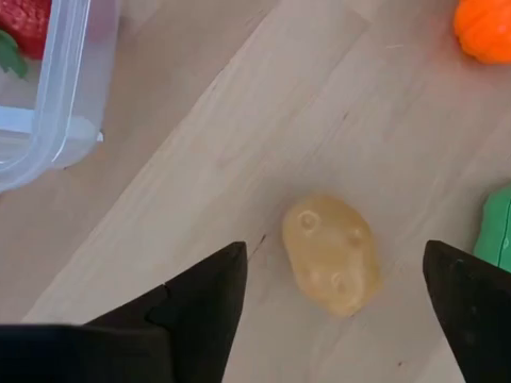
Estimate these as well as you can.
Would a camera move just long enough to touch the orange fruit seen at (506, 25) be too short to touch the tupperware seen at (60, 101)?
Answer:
no
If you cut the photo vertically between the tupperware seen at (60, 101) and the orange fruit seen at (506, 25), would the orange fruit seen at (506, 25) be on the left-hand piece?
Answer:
no
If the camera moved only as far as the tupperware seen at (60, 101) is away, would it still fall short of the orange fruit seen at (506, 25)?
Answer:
yes
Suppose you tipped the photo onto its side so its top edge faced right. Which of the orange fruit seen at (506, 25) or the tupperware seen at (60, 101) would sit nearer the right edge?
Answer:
the orange fruit
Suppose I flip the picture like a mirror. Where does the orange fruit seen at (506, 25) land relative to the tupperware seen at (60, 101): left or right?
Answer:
left
